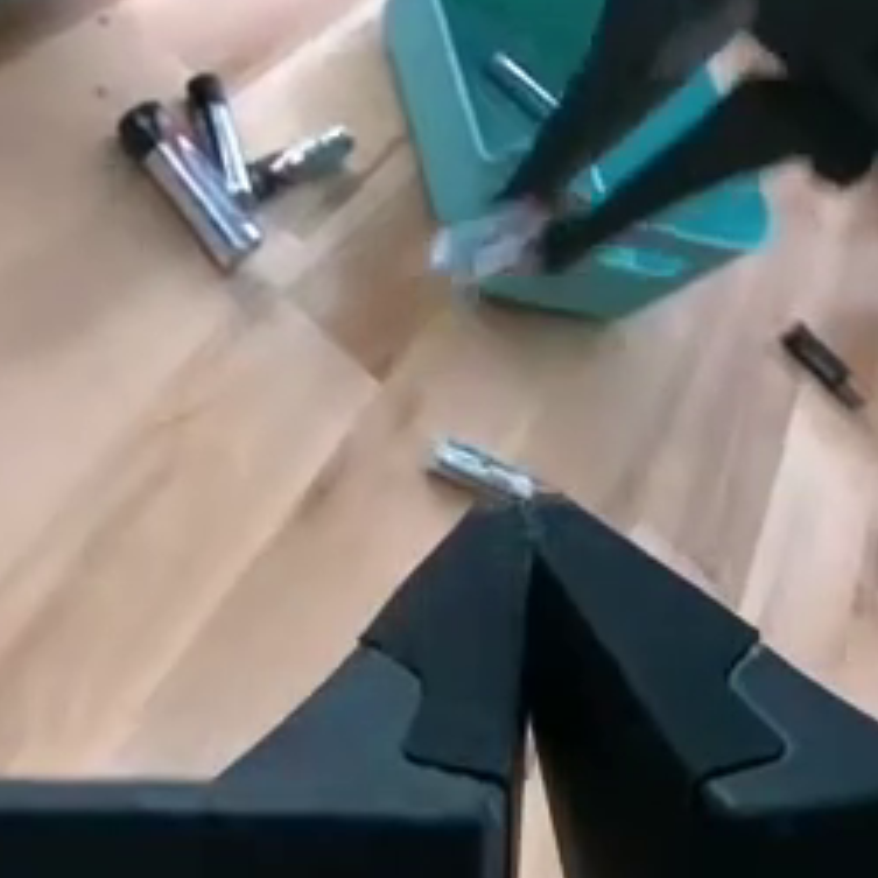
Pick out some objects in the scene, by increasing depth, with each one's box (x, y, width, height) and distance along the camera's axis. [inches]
- battery: [119, 101, 143, 172], 12.1 in
- battery: [185, 73, 70, 133], 12.8 in
- battery: [248, 126, 109, 77], 13.7 in
- battery: [780, 322, 84, 87], 17.8 in

